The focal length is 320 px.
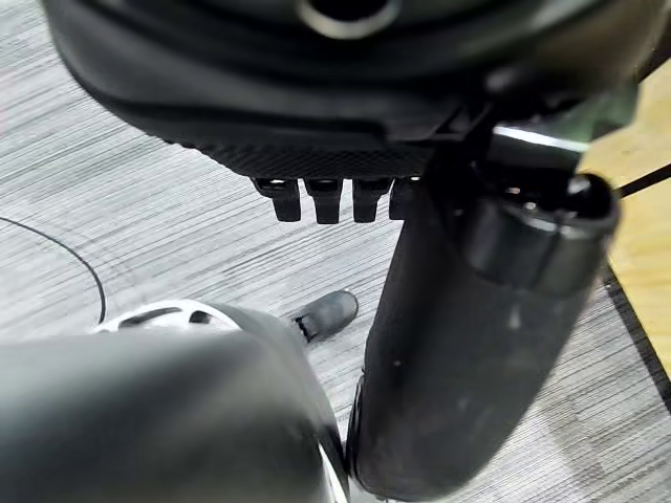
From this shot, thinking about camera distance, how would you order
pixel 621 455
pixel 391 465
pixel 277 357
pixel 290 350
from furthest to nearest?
1. pixel 621 455
2. pixel 290 350
3. pixel 277 357
4. pixel 391 465

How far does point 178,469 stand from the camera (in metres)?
0.064

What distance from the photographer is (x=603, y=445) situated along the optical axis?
1.855 feet

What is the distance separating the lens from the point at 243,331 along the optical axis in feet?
0.347

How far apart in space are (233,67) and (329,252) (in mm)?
574

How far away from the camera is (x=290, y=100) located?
4.8 centimetres

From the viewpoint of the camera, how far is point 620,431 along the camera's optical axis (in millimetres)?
568

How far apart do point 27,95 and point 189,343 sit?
95.8 cm

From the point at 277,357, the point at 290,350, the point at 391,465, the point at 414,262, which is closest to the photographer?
the point at 414,262

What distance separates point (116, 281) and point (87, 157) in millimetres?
271

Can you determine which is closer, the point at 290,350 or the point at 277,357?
the point at 277,357

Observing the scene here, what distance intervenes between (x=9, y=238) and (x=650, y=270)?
1134 millimetres

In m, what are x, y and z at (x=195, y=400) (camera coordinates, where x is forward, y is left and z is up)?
(0.076, 0.037, -0.033)

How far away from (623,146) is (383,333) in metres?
0.536

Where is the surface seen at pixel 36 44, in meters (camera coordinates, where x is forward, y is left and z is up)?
(0.701, 0.713, 0.495)

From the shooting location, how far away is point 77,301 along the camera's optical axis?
60.3cm

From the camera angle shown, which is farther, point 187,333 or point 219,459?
point 187,333

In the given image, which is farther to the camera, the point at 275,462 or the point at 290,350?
the point at 290,350

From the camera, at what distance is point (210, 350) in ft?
0.297

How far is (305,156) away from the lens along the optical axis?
7.0 cm

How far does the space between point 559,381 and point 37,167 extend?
3.636 ft

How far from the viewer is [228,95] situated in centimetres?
4.8

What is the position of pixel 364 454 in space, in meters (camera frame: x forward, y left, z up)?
(0.085, -0.004, -0.051)
